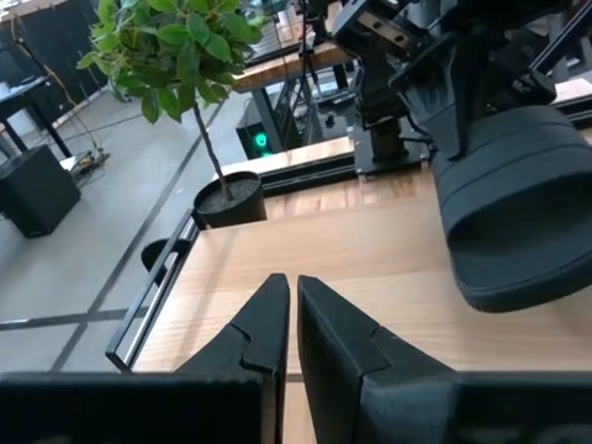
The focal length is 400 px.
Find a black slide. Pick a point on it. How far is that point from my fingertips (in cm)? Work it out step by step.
Where the fingertips would meet: at (298, 295), depth ≈ 11.0 cm
Black slide: at (543, 227), depth ≈ 22.4 cm
Forward = object depth − fingertip depth = 22.4 − 11.0 = 11.4 cm
Right of the fingertips ≈ 14.9 cm
Down from the fingertips ≈ -1.8 cm
Distance = √(forward² + right² + down²) = √(11.4² + 14.9² + (-1.8)²) = 18.8 cm
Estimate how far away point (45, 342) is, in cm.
215.2
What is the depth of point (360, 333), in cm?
7.2
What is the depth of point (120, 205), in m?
3.265
